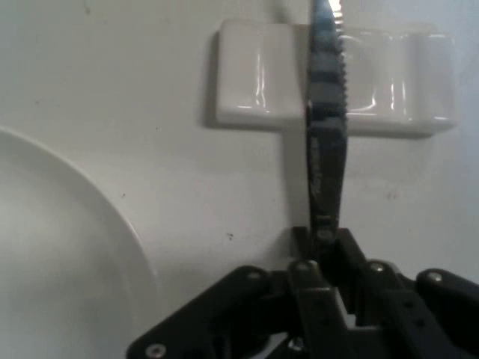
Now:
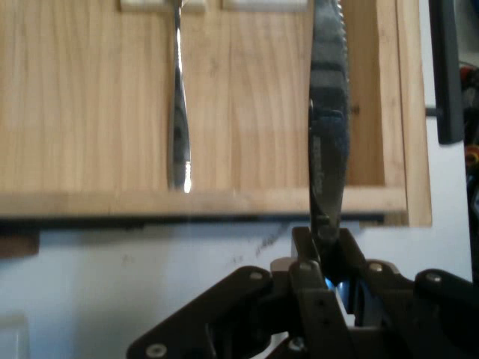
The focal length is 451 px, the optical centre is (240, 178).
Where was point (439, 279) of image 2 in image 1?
on the gripper
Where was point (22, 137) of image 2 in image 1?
out of view
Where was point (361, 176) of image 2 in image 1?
out of view
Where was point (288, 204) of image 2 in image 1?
out of view
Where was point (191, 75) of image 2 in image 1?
out of view
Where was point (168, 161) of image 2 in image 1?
out of view
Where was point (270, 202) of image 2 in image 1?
out of view
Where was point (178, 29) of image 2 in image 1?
out of view
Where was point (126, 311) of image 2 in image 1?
out of view
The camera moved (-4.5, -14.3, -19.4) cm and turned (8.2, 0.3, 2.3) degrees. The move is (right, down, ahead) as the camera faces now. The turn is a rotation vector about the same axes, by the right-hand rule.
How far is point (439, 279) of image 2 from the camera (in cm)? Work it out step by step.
Same point in image 1: it moves with the camera, so can't triangulate
Depth by eye ≈ 13.4 cm
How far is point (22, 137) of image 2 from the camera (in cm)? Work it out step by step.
Same point in image 1: out of view, so can't triangulate
Depth by eye ≈ 38.9 cm
